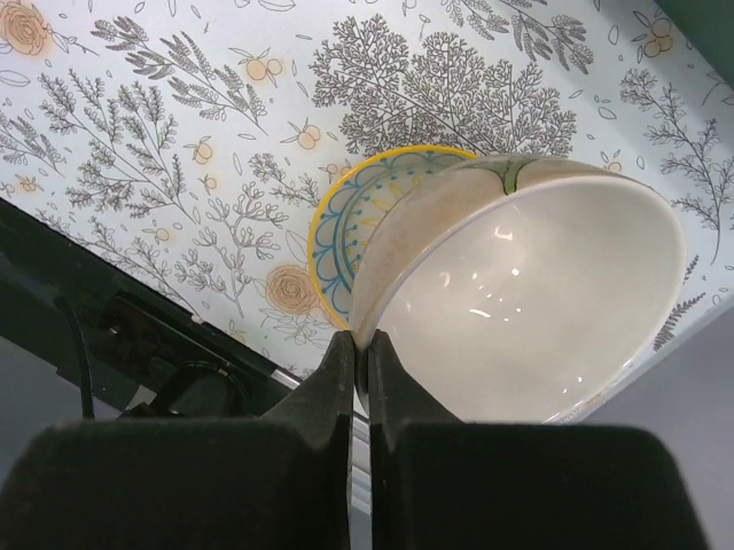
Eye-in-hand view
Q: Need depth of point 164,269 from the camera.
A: 32.3 cm
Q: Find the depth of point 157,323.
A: 34.3 cm
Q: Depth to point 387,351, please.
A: 11.8 cm
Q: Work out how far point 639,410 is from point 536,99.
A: 24.6 cm
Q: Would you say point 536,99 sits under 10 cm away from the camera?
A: No
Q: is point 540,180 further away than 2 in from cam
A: Yes
